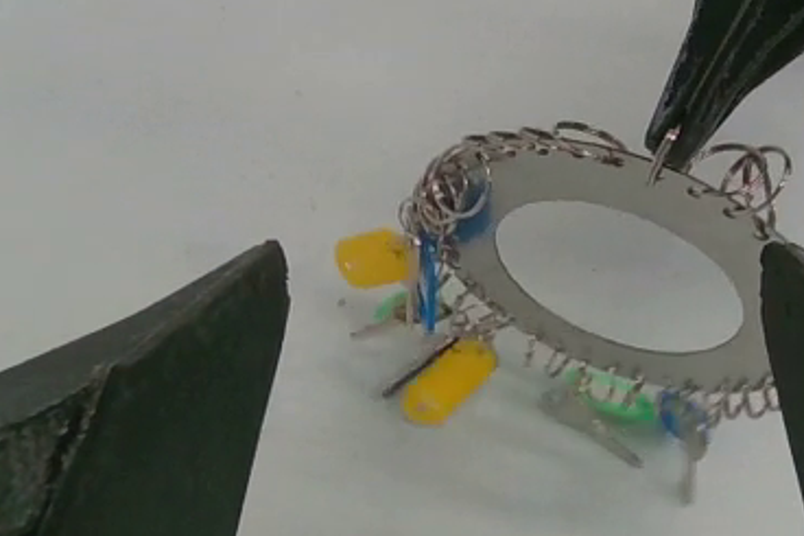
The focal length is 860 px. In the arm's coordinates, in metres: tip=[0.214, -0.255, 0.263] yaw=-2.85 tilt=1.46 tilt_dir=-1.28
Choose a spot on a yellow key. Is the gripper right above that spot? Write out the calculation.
Yellow key: at (442, 388)
Where the gripper would land: (551, 532)
Offset right in the picture ~ -0.049 m
Offset up in the picture ~ 0.061 m
Picture right, in the arm's axes = (cos(yaw), sin(yaw)) = (cos(-2.85), sin(-2.85)) = (-0.958, -0.287)
Picture up, in the arm's axes = (-sin(yaw), cos(yaw)) = (0.287, -0.958)
Move = offset right * picture right + offset up * picture up = -0.049 * (-0.958, -0.287) + 0.061 * (0.287, -0.958) = (0.064, -0.044) m
Target = tip + move = (0.214, -0.255) + (0.064, -0.044) = (0.278, -0.299) m
Length of the move = sqrt(0.064**2 + (-0.044)**2) = 0.078 m
Lined up (within 0.02 m)? 0.078 >= 0.02, so no
